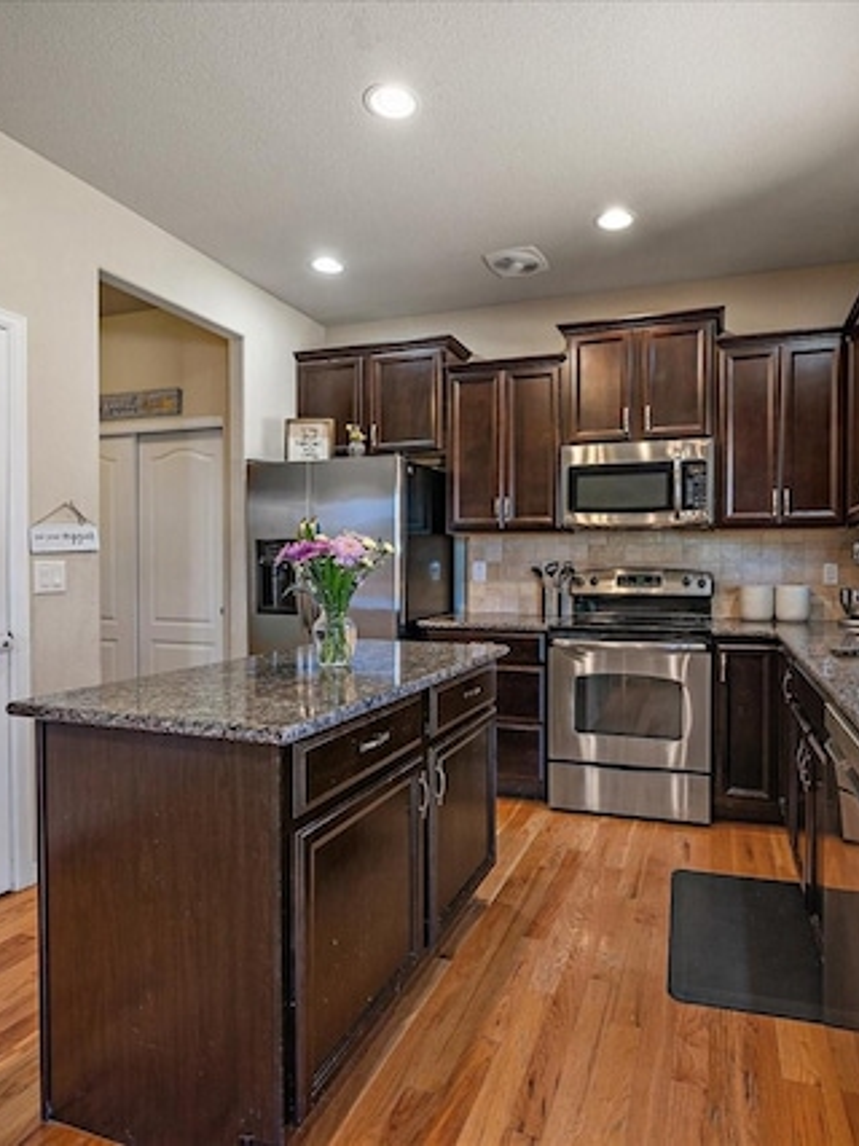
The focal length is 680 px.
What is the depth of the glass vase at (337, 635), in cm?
199.1
